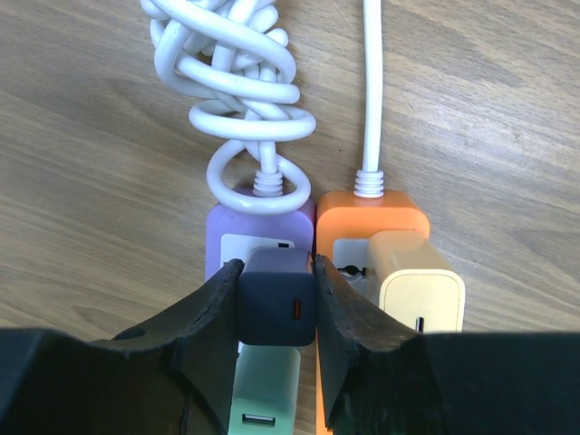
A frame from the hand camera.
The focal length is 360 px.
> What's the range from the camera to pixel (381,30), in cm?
It's roughly 15.7 cm from the lens.
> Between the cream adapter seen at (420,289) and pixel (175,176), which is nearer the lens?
Closer: the cream adapter seen at (420,289)
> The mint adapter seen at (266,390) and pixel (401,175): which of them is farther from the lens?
It's pixel (401,175).
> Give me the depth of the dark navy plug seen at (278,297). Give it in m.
About 0.122 m.
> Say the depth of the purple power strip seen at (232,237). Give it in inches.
6.2 in or so.
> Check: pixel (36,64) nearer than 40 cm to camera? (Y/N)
Y.
